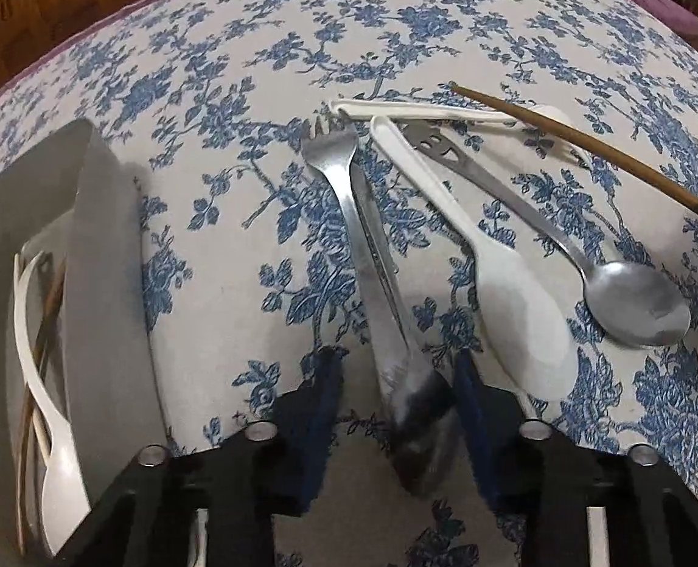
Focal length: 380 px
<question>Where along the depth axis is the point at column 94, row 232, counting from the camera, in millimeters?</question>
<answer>124 millimeters</answer>
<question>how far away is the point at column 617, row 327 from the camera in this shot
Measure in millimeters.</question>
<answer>116 millimeters</answer>
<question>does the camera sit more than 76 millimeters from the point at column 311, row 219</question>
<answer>Yes</answer>
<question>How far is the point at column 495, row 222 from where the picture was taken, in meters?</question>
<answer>0.153 meters</answer>
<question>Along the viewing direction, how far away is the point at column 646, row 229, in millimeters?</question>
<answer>143 millimeters</answer>
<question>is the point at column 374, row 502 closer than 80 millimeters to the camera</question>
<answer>No</answer>
